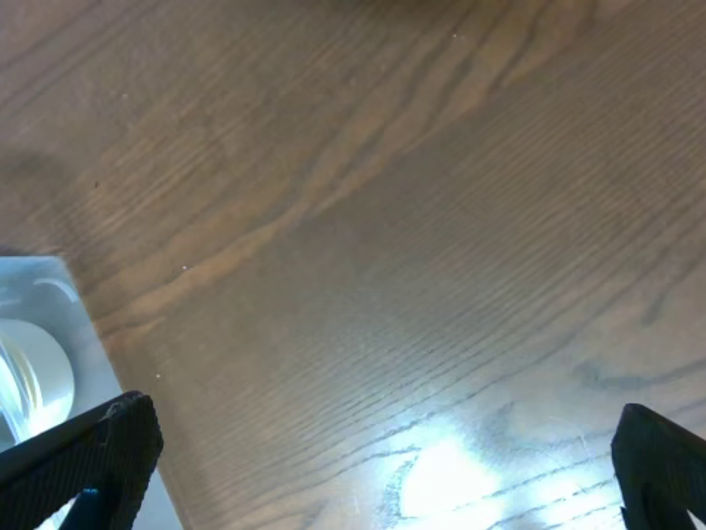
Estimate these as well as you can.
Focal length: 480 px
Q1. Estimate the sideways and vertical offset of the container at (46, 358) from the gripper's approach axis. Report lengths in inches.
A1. Left 8.9 in; down 4.7 in

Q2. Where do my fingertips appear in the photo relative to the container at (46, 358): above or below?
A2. Below

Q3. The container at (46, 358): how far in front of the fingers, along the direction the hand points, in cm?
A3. 18.9 cm

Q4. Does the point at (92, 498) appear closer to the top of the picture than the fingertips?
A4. No

